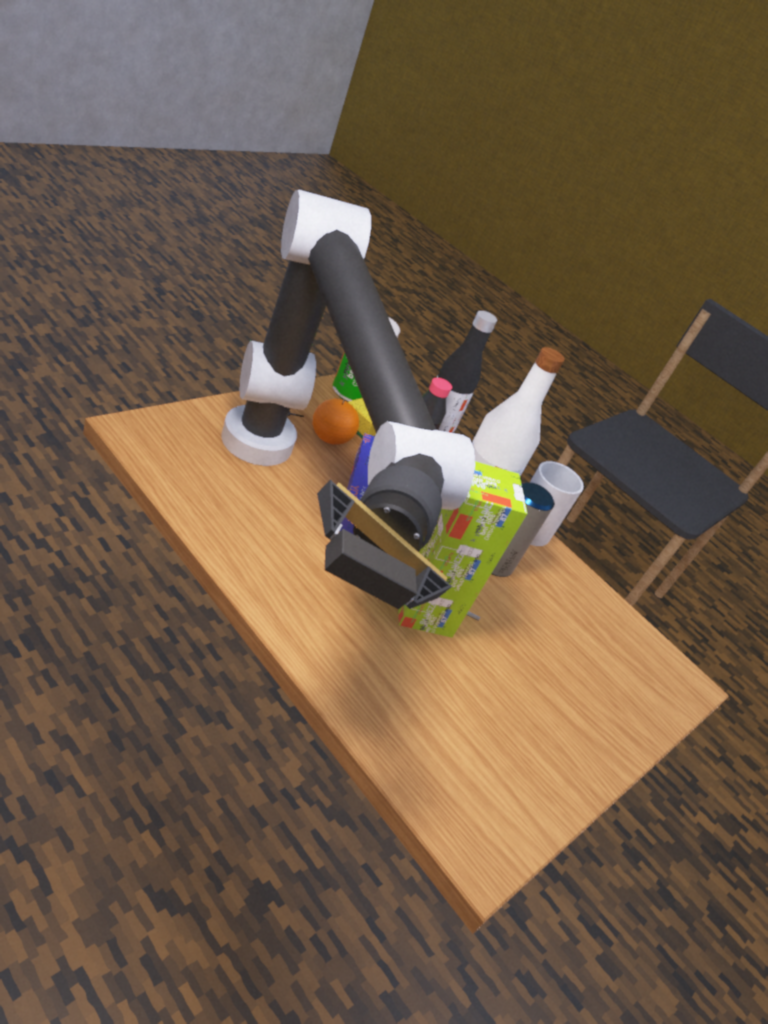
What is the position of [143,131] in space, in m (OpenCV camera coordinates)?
(-1.137, -1.800, 3.903)

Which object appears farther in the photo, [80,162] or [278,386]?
[80,162]

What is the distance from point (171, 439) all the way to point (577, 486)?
57.2 cm

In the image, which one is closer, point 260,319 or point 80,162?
point 260,319

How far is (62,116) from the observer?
3.59 m

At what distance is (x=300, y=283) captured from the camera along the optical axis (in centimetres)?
96.5

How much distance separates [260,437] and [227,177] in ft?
10.97

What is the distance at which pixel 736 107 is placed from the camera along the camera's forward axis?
3.29 meters

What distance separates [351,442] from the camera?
124.7 cm

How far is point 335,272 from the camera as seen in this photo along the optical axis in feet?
2.93

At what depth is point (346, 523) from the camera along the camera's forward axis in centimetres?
107.8

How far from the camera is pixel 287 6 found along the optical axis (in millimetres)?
3987

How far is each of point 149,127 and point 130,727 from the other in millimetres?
3218

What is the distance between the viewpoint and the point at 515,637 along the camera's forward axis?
3.448 ft

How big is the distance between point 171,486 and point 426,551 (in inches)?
13.27

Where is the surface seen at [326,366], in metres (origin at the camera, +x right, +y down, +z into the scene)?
(-0.211, -0.534, 3.030)

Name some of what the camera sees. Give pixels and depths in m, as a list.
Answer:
- box [469, 547]: 0.914 m

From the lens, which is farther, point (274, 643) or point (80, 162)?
point (80, 162)
